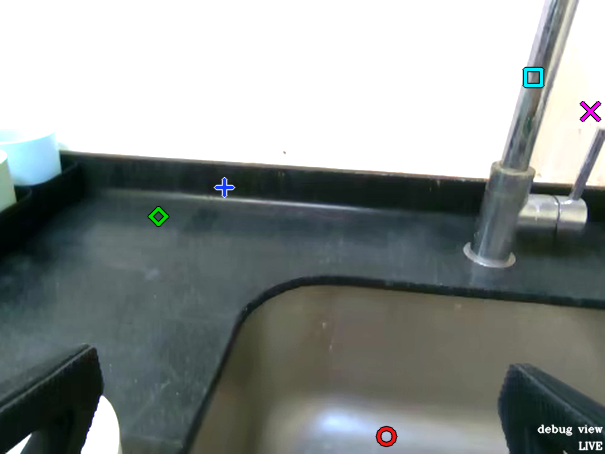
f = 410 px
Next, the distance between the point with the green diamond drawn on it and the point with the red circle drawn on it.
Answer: 34.9 cm
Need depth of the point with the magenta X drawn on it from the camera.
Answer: 43.4 cm
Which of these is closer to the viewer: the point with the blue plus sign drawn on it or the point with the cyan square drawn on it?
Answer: the point with the cyan square drawn on it
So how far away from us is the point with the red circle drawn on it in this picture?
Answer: 26.3 cm
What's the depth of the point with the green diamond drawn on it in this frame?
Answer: 48.6 cm
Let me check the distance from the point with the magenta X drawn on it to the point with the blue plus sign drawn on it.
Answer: 41.4 cm
